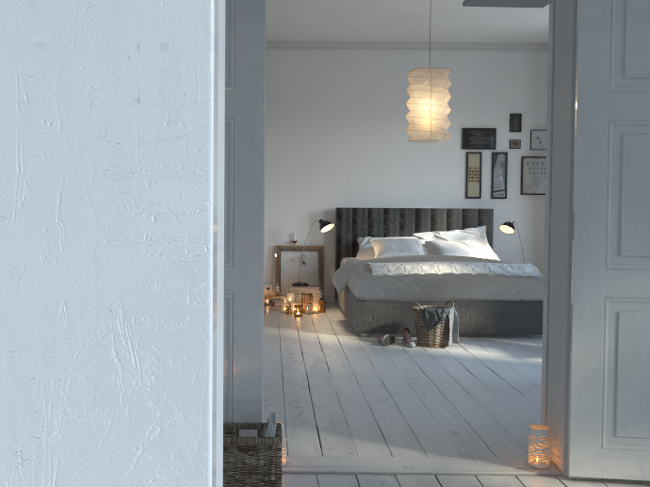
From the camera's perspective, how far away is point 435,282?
6.97 m

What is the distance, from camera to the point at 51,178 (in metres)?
0.38

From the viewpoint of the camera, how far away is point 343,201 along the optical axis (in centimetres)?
910

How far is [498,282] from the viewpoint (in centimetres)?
701

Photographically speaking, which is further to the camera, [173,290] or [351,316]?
[351,316]

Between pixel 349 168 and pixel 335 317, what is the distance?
1.83 meters

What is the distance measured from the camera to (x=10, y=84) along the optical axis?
0.38 meters

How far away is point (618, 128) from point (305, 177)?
577 centimetres

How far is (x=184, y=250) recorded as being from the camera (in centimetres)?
39

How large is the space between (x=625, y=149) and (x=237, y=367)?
1803 millimetres

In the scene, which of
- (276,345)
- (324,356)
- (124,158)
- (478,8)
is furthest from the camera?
(478,8)

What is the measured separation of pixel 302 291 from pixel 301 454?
4868 mm

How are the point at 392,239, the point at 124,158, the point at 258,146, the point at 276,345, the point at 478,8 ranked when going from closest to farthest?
the point at 124,158 → the point at 258,146 → the point at 276,345 → the point at 478,8 → the point at 392,239

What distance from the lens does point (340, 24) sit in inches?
316

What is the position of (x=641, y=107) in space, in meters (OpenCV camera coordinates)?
(1.27, -0.55, 3.44)

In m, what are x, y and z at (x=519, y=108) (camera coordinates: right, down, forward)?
(2.10, -1.46, 9.17)

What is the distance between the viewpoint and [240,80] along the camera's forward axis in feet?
11.0

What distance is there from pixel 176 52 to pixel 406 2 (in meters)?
7.05

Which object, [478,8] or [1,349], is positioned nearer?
[1,349]

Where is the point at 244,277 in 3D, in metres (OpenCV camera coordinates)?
(-0.33, 0.14, 3.40)

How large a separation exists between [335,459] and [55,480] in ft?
11.3

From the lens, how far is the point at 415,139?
6237 mm
